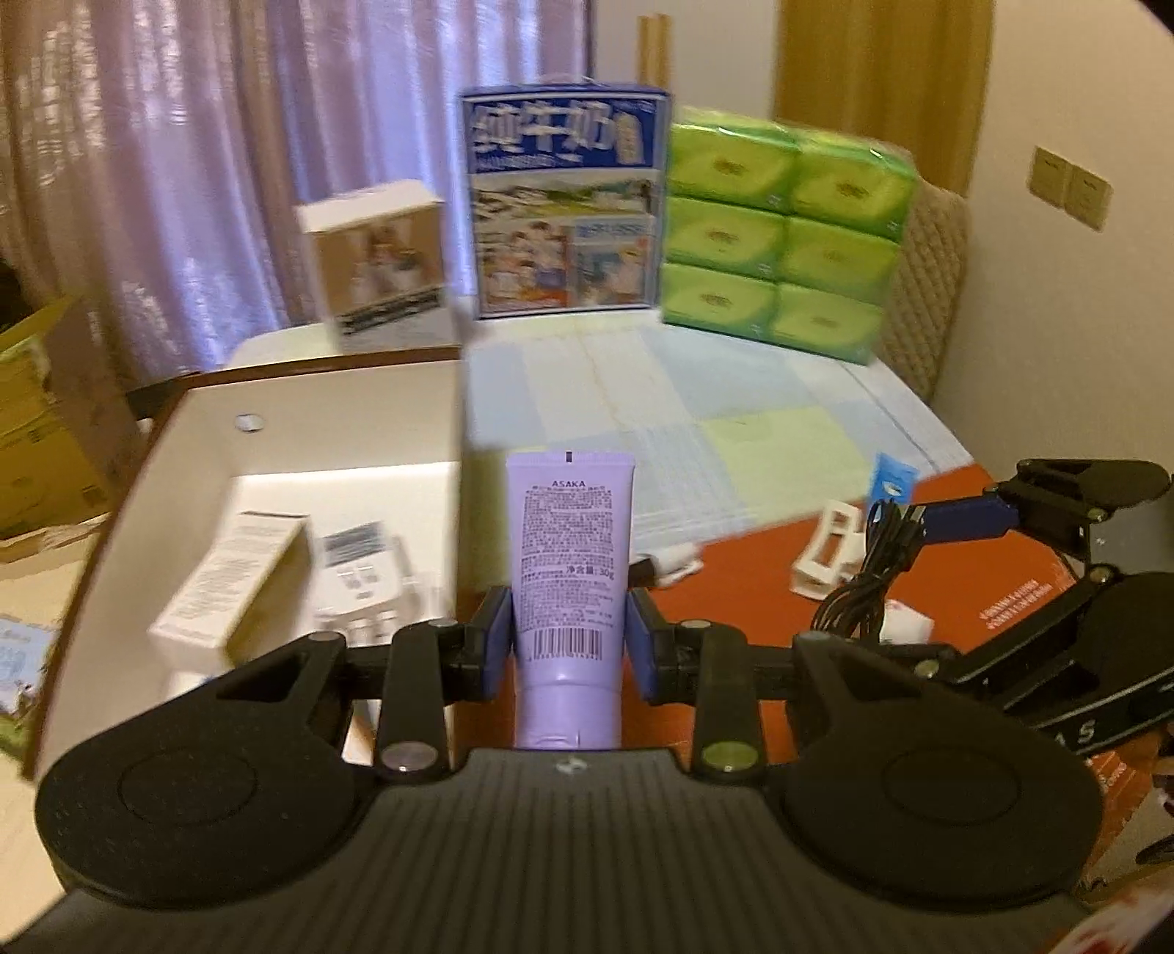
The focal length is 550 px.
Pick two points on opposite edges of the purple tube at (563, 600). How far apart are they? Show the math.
Physical size ≈ 3.0 cm
Endpoints: (513, 600), (624, 600)
Size in the image = 624 − 513 = 111 px
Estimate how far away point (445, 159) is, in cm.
124.5
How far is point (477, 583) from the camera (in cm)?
38.4
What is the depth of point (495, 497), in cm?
44.5
